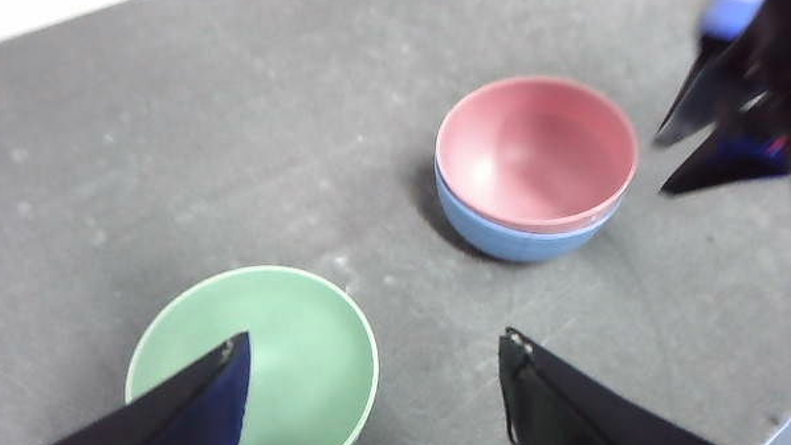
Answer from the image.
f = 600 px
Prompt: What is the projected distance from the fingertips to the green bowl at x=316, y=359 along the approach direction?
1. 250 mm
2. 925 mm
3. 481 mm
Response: 1

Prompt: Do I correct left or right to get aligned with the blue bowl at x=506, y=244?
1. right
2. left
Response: 1

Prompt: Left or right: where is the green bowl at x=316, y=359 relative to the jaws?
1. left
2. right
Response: 1

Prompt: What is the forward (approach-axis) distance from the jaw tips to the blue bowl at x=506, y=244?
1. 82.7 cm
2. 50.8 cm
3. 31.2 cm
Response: 3

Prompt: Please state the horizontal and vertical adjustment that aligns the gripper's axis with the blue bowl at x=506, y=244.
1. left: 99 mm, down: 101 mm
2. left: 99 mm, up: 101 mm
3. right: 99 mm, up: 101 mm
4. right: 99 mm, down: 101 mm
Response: 4

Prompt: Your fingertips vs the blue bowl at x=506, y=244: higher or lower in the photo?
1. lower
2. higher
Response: 1

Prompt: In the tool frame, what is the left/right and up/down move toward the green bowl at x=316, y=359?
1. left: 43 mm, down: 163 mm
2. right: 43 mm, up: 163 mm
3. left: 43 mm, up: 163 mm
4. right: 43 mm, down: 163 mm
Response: 1

